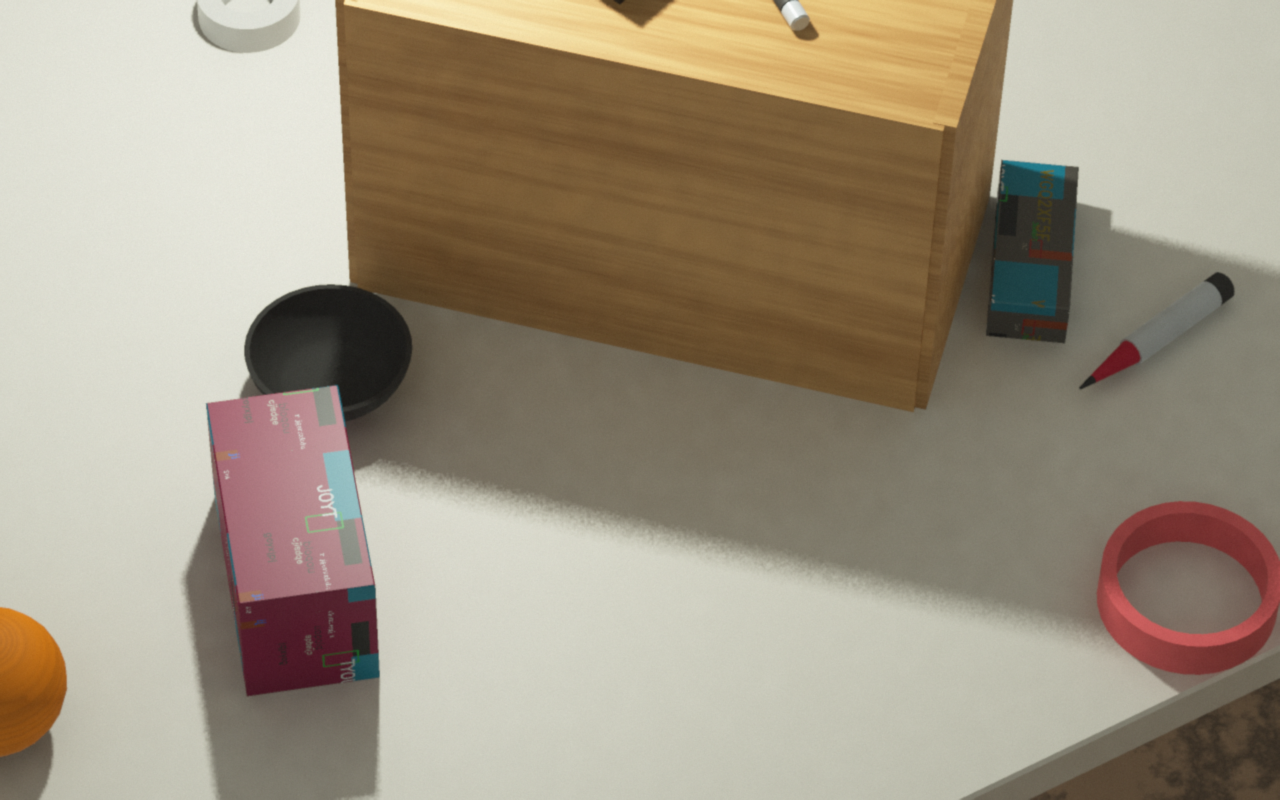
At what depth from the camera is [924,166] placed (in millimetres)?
2147

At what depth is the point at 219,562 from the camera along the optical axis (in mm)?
2222

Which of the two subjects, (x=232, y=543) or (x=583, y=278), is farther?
(x=583, y=278)

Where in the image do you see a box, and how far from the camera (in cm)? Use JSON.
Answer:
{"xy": [1033, 251], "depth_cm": 232.5}

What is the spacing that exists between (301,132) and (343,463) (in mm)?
304

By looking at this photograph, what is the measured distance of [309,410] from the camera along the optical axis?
2187mm

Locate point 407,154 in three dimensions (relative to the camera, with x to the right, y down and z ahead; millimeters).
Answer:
(-119, -125, 2244)

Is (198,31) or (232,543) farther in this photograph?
(198,31)

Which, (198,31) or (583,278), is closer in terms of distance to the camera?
(583,278)

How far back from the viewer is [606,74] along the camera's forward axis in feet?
7.081

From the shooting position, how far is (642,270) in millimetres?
2264

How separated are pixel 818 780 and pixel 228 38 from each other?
580 millimetres

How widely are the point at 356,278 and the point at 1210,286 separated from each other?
453 millimetres

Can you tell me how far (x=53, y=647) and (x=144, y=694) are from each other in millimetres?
65

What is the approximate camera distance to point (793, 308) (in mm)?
2255

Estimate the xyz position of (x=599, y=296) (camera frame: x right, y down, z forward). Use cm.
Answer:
(-2.1, -5.4, 228.9)

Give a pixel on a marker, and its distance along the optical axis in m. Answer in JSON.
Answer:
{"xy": [1166, 326], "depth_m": 2.313}

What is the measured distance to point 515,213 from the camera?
7.404ft

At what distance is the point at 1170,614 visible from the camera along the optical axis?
221.2 centimetres
